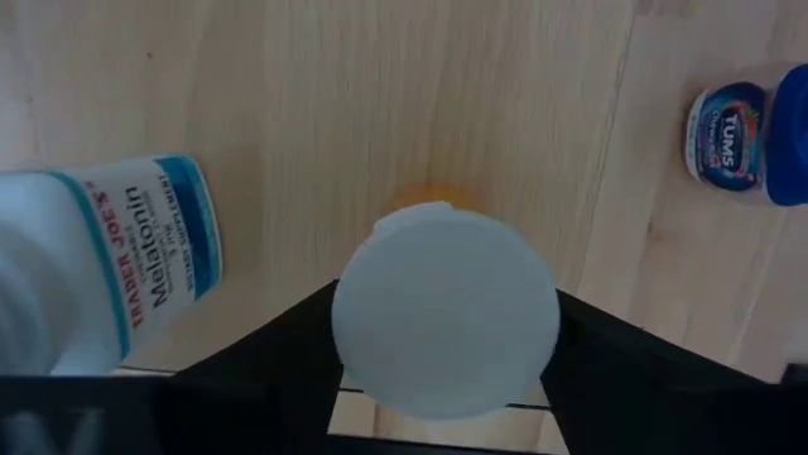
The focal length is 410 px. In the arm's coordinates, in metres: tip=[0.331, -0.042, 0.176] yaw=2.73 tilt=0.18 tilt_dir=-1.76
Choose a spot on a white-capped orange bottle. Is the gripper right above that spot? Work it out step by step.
White-capped orange bottle: pixel (443, 310)
Spot straight below the gripper: (444, 302)
Error right in the picture ≈ -0.002 m
Error up in the picture ≈ 0.009 m
Picture right, in the arm's axes = (cos(yaw), sin(yaw)) = (cos(2.73), sin(2.73)) = (-0.916, 0.400)
Picture up, in the arm's axes = (-sin(yaw), cos(yaw)) = (-0.400, -0.916)
Move = error right × picture right + error up × picture up = -0.002 × (-0.916, 0.400) + 0.009 × (-0.400, -0.916) = (-0.002, -0.009) m
Target = tip + move = (0.331, -0.042) + (-0.002, -0.009) = (0.329, -0.051) m
Length of the move = √((-0.002)² + (-0.009)²) = 0.009 m
Lined up (within 0.02 m)? 0.009 < 0.02, so yes
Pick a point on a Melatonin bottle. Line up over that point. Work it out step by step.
Melatonin bottle: pixel (119, 258)
Spot straight below the gripper: (444, 302)
Error right in the picture ≈ -0.078 m
Error up in the picture ≈ 0.015 m
Picture right, in the arm's axes = (cos(yaw), sin(yaw)) = (cos(2.73), sin(2.73)) = (-0.916, 0.400)
Picture up, in the arm's axes = (-sin(yaw), cos(yaw)) = (-0.400, -0.916)
Move = error right × picture right + error up × picture up = -0.078 × (-0.916, 0.400) + 0.015 × (-0.400, -0.916) = (0.065, -0.045) m
Target = tip + move = (0.331, -0.042) + (0.065, -0.045) = (0.396, -0.087) m
Length of the move = √(0.065² + (-0.045)²) = 0.079 m
Already lined up (within 0.02 m)? 0.079 ≥ 0.02, so no
